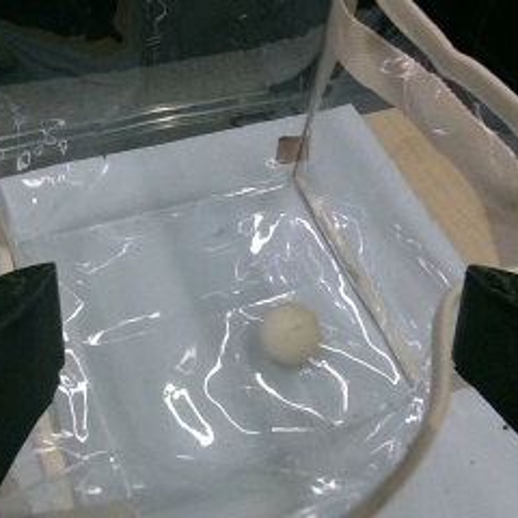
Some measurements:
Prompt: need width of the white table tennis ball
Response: 4.2 cm

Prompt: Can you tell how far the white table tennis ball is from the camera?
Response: 32.5 cm

